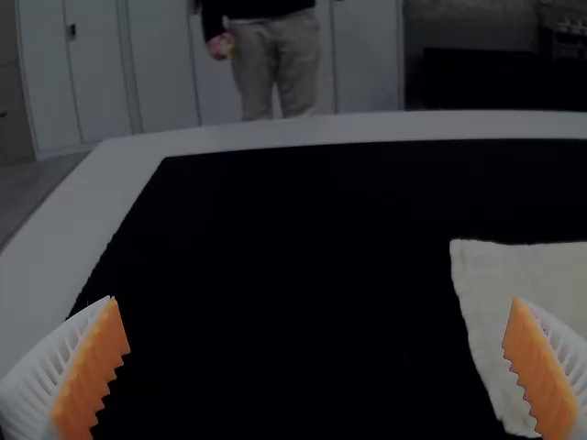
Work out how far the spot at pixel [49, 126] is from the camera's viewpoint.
3.43 m.
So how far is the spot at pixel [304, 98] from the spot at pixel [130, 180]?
1.32 m.
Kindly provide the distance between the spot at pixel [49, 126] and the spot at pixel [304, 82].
2.56 m.
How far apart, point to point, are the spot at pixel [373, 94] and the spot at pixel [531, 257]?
3.13 m.
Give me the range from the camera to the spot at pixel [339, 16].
3.18 m.
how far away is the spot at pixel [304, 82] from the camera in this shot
1.99 m.
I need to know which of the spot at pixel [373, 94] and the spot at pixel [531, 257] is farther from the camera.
The spot at pixel [373, 94].
